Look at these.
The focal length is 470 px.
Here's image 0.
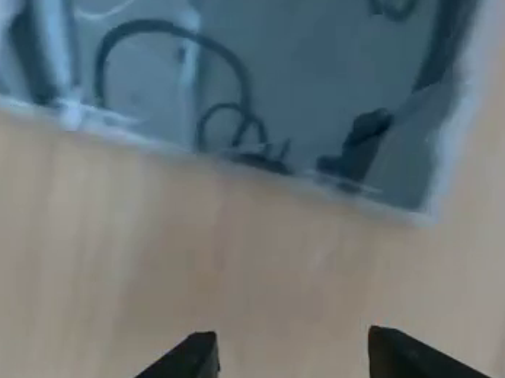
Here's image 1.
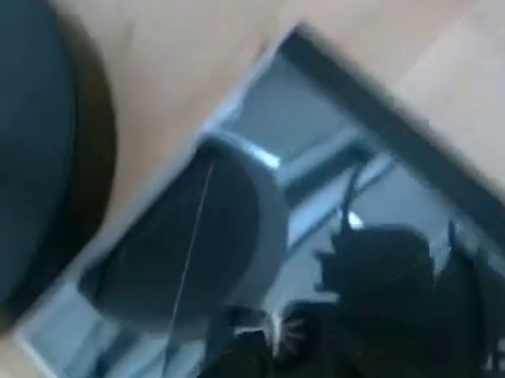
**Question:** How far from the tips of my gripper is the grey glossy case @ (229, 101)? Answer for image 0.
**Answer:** approx 6.6 cm

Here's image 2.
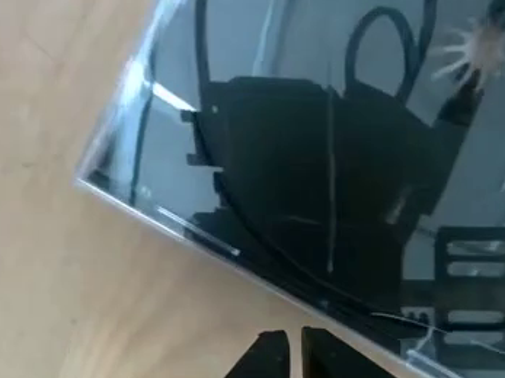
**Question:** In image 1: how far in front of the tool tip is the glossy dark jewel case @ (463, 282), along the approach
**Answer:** 2.8 cm more.

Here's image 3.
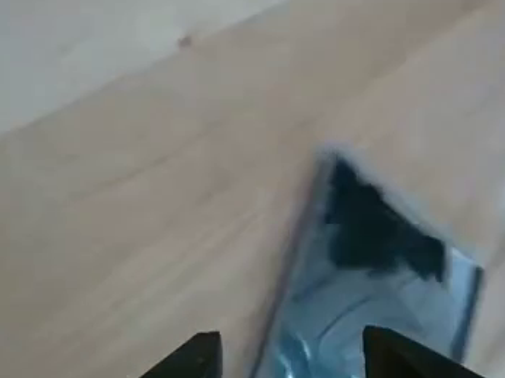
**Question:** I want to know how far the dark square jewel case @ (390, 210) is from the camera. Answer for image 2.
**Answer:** I'd say 11.3 cm.

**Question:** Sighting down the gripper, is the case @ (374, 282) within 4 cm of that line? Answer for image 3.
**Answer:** No.

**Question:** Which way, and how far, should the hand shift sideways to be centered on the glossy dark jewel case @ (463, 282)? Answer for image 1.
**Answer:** Looks like 5.2 cm right.

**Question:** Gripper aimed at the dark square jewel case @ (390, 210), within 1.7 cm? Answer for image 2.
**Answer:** No.

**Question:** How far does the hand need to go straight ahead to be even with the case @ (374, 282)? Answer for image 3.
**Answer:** 10.5 cm ahead.

